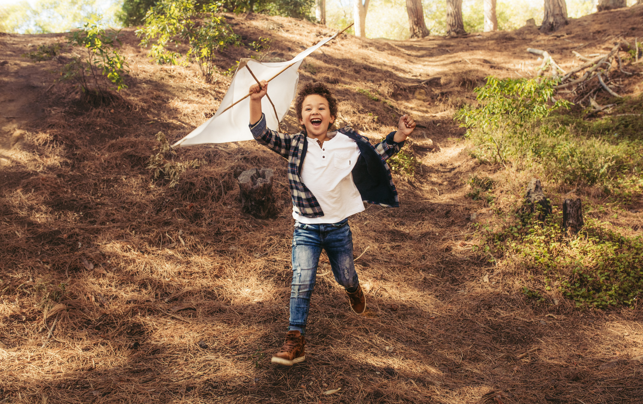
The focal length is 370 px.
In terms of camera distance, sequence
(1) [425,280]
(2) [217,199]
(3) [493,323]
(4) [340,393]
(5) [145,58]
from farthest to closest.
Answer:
(5) [145,58] > (2) [217,199] > (1) [425,280] > (3) [493,323] > (4) [340,393]

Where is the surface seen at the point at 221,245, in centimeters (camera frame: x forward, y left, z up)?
(418, 112, -49)

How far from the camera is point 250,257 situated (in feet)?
13.4

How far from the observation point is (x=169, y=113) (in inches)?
245

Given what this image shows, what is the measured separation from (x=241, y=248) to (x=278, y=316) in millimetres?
1206

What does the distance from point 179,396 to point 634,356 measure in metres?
3.18

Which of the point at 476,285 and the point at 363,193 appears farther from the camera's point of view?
the point at 476,285

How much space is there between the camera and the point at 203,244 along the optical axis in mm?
4125

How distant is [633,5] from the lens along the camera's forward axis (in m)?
12.6

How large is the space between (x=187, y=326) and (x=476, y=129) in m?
6.34

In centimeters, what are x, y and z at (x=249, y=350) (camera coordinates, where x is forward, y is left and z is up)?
(279, 54, -112)

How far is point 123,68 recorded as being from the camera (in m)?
7.26

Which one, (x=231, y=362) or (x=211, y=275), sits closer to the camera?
(x=231, y=362)

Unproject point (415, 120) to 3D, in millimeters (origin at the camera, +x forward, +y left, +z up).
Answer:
(8734, -2207, 1922)

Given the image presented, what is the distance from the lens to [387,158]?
2752mm

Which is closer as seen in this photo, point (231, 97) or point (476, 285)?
point (231, 97)

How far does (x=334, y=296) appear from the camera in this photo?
3582 mm

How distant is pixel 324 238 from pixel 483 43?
1458 centimetres

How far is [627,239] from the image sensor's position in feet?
12.2

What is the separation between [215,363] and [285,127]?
4662 millimetres

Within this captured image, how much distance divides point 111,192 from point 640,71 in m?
10.7

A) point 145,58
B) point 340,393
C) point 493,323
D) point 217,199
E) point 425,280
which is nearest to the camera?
point 340,393

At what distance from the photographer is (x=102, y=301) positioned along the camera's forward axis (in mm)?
3205
